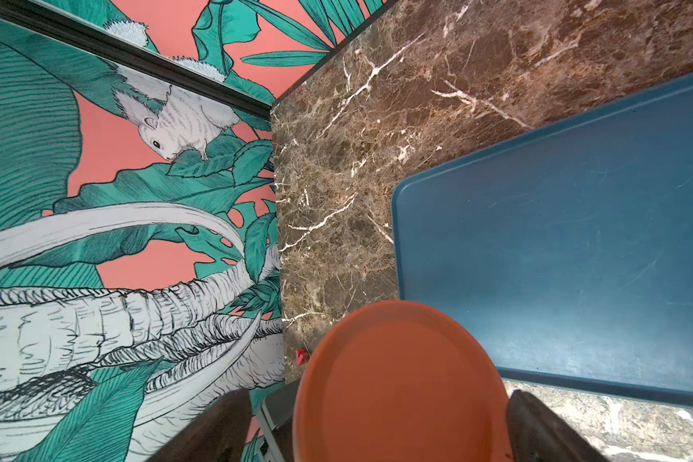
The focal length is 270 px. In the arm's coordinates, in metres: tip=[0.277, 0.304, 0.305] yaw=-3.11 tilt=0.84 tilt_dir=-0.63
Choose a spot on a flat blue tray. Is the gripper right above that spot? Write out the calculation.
Flat blue tray: pixel (600, 228)
Where the gripper would land: (543, 297)
Error right in the image ≈ 0.050 m
Error up in the image ≈ 0.072 m
Image right, in the arm's axes = (cos(yaw), sin(yaw)) = (cos(-3.11), sin(-3.11)) = (-1.000, -0.032)
Image up, in the arm's axes = (-sin(yaw), cos(yaw)) = (0.032, -1.000)
Move = error right × image right + error up × image up = 0.050 × (-1.000, -0.032) + 0.072 × (0.032, -1.000) = (-0.048, -0.074) m
Goal = tip + move = (0.277, 0.304) + (-0.048, -0.074) = (0.229, 0.230) m
Distance to move = √((-0.048)² + (-0.074)²) = 0.088 m
Lined up (within 0.02 m)? 0.088 ≥ 0.02, so no
